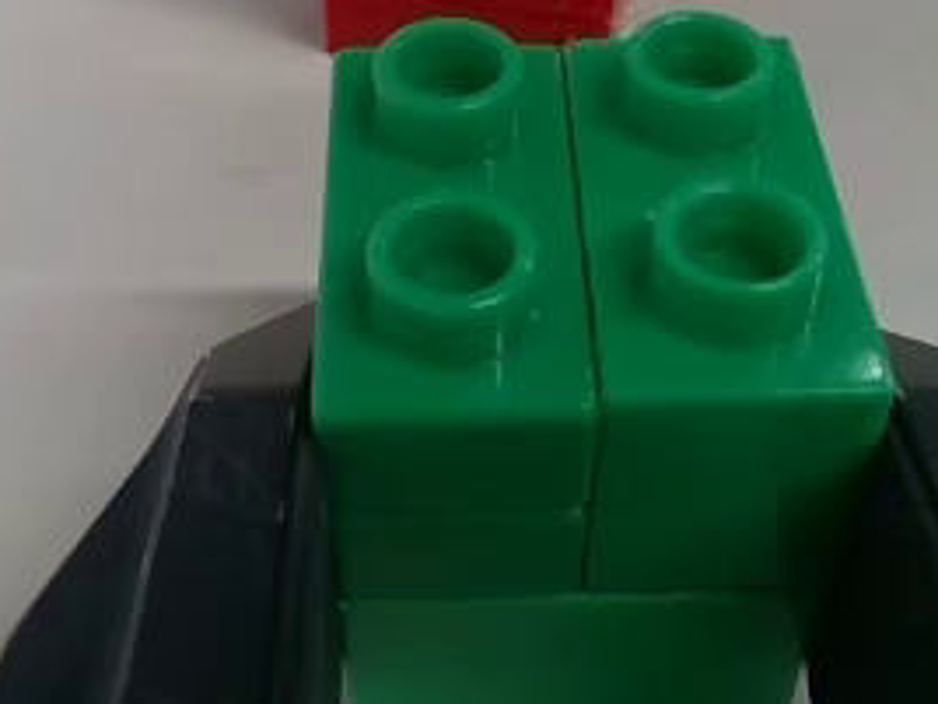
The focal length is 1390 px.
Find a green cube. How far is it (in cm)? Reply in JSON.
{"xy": [740, 348], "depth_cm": 7.4}
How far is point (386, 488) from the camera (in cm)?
7.7
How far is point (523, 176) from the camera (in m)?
0.085
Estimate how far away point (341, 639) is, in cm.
8.8
